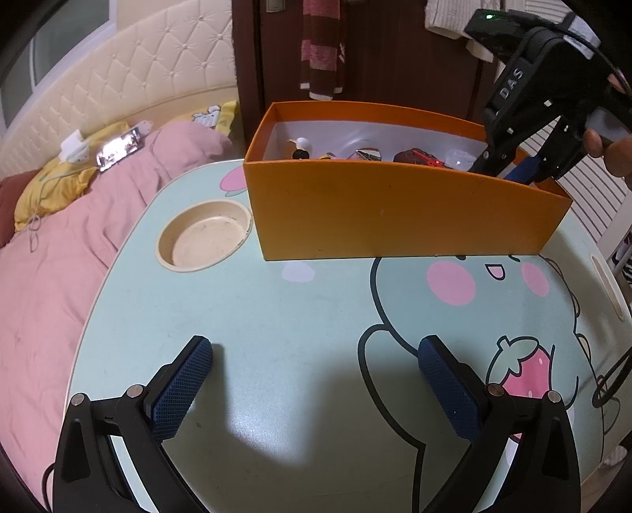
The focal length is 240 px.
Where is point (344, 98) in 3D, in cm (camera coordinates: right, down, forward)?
(8.3, -48.2, 56.9)

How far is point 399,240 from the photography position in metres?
0.132

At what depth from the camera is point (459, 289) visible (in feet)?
0.431

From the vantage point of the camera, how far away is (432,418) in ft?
0.280

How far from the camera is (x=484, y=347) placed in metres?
0.106

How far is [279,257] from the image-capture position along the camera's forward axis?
14.3 centimetres

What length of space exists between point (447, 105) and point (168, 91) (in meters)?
0.863

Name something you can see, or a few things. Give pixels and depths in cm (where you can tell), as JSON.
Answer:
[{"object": "phone", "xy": [118, 150]}, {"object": "cartoon-print table", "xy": [300, 315], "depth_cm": 12.3}, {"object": "pink-covered bed", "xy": [59, 253]}, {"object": "orange box", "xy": [395, 213], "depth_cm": 11.4}]

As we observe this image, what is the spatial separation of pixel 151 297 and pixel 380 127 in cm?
22.5

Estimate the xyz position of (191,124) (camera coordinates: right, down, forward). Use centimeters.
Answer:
(-31.4, -36.4, 48.0)

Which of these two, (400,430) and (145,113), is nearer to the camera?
(400,430)

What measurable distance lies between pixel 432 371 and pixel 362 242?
0.078 meters

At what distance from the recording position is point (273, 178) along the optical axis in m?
0.099

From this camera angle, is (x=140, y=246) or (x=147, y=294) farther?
(x=140, y=246)

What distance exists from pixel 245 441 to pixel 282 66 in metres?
0.749

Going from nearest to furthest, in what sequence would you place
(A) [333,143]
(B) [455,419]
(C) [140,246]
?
(B) [455,419] < (C) [140,246] < (A) [333,143]

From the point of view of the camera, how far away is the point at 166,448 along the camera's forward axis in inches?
2.88

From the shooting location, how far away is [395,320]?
120mm
